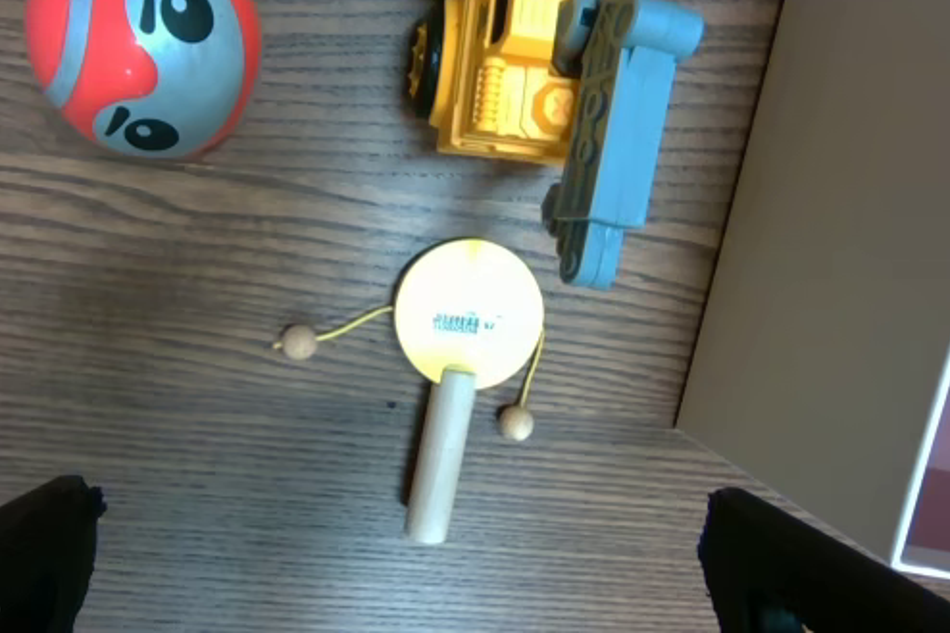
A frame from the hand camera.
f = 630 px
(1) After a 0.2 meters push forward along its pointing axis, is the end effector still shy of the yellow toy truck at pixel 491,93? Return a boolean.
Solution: False
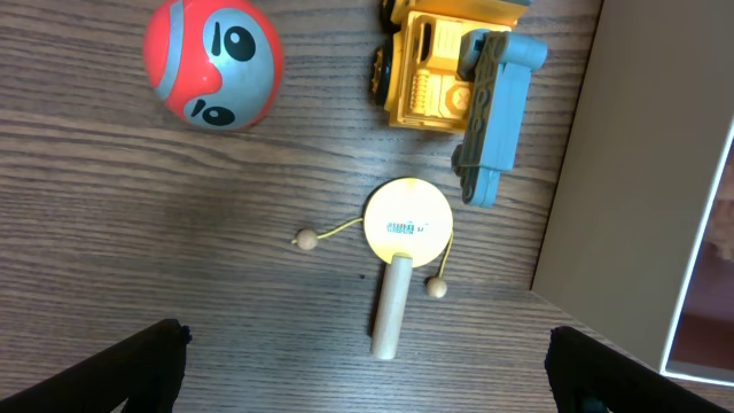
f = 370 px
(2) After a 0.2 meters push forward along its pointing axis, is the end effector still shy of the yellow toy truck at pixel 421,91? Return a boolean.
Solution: False
